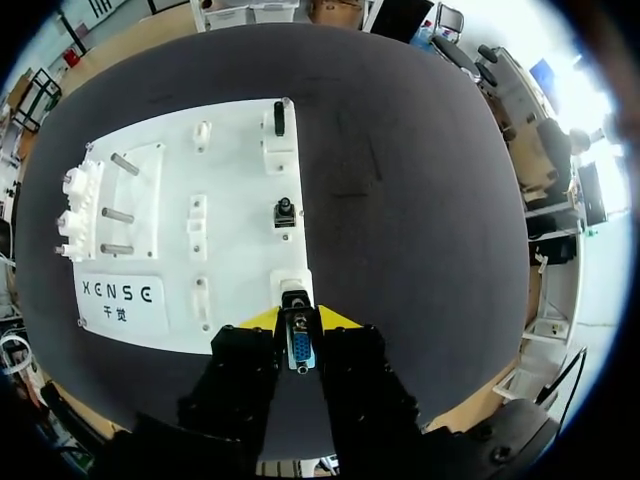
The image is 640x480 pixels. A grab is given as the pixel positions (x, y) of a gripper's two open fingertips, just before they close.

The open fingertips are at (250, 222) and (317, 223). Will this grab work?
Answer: Yes

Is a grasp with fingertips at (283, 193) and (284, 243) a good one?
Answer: Yes

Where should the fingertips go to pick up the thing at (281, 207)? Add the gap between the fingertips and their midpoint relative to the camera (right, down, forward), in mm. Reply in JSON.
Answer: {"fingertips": [[261, 217], [307, 217]], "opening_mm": 39, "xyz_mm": [-20, -14, 175]}

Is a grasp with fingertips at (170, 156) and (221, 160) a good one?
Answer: No

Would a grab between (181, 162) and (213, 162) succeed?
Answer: No

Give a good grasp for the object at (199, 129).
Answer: [[187, 137], [218, 135]]

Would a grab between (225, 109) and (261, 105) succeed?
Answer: No

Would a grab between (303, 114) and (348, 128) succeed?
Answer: No

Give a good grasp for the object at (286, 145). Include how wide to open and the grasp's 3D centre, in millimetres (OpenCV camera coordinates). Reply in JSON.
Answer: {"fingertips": [[251, 137], [305, 127]], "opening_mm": 47, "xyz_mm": [-25, -87, 164]}

